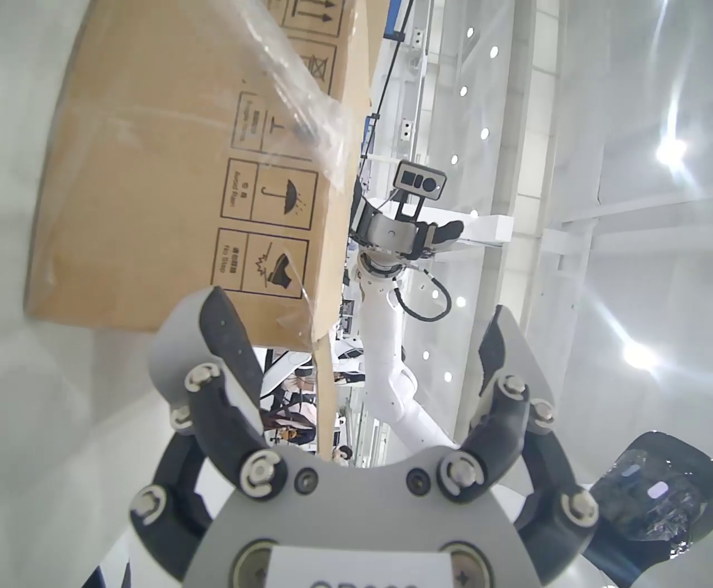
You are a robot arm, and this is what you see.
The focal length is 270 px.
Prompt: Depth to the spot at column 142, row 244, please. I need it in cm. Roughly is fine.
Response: 13 cm

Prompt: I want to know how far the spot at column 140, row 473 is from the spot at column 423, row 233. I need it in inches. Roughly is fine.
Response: 15 in

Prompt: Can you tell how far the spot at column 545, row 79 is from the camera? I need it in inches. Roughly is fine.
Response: 162 in

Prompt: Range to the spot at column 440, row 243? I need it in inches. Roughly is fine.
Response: 11 in

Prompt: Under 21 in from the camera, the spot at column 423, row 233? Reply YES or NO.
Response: YES

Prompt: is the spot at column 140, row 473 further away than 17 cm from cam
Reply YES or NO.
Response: YES

